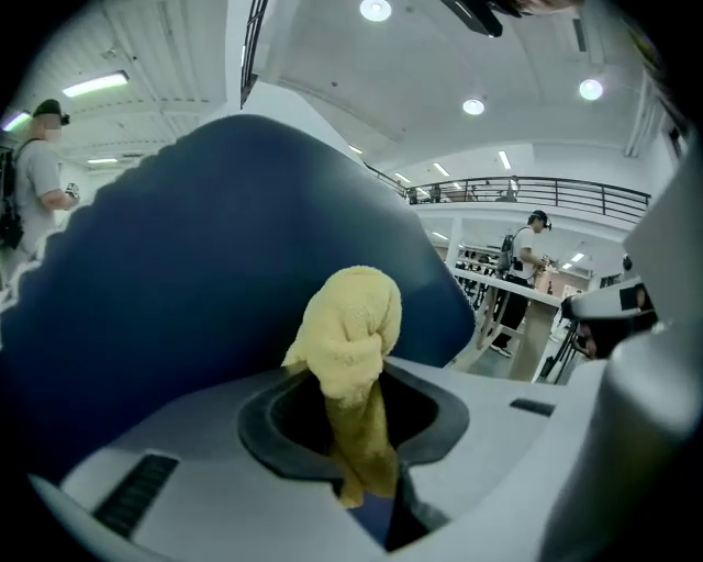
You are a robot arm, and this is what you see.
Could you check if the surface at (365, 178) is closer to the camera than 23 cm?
Yes.
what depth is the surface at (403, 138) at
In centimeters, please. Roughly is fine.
About 553 cm.
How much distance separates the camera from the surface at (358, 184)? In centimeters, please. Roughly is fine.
About 15 cm.
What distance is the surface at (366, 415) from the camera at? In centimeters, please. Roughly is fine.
About 8 cm.
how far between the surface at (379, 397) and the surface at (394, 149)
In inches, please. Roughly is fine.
About 342 in.
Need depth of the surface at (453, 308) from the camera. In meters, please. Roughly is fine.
About 0.25 m.
